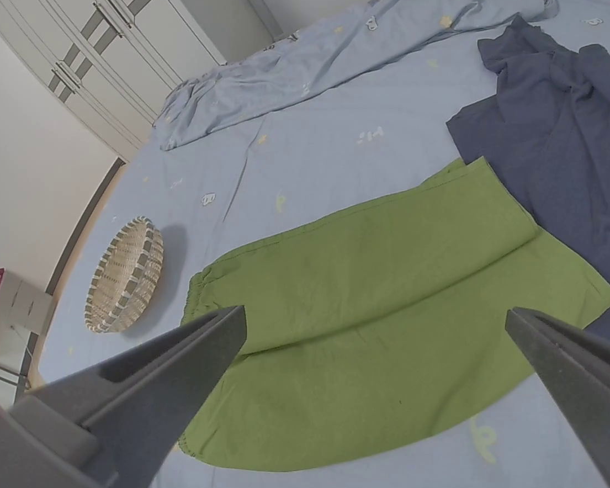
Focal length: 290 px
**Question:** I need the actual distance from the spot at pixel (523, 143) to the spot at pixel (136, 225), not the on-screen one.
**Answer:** 80.9 cm

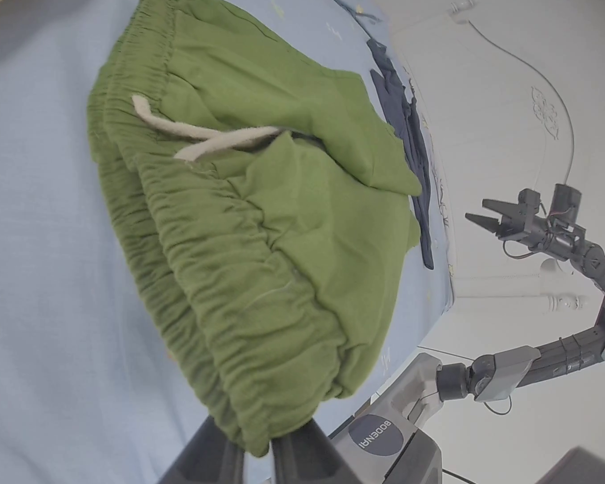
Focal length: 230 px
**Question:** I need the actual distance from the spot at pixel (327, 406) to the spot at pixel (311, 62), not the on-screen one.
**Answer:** 39.4 cm

